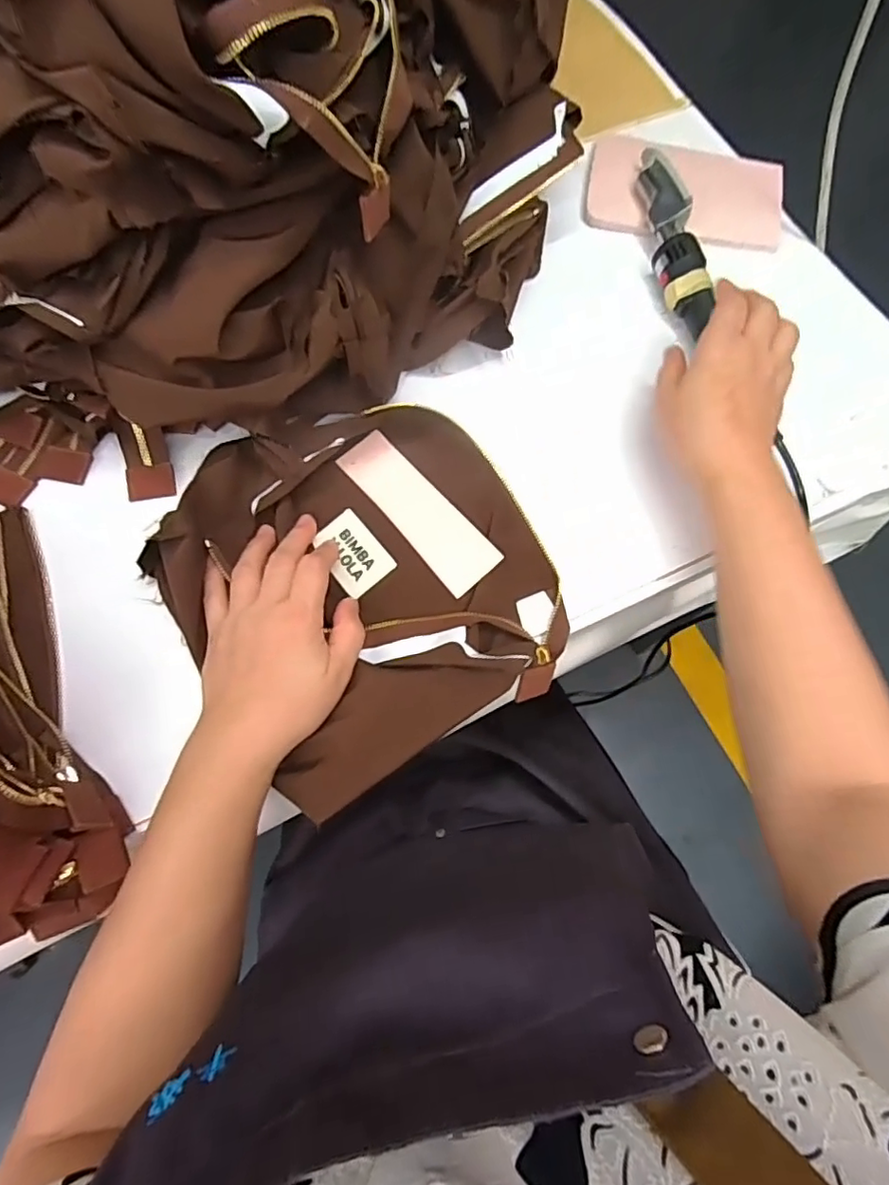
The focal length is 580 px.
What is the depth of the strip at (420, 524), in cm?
44.1
